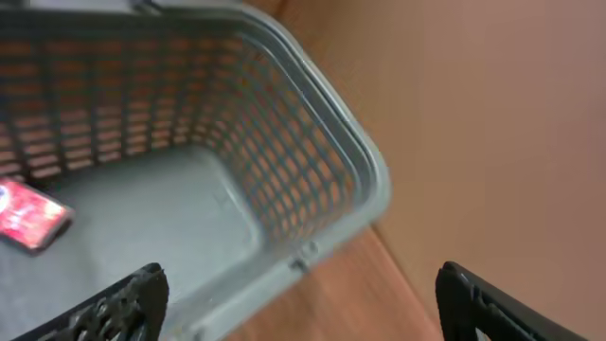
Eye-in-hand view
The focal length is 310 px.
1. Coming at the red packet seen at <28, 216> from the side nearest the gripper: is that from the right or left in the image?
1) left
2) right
2
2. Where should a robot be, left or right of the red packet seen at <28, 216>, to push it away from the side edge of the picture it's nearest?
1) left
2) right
1
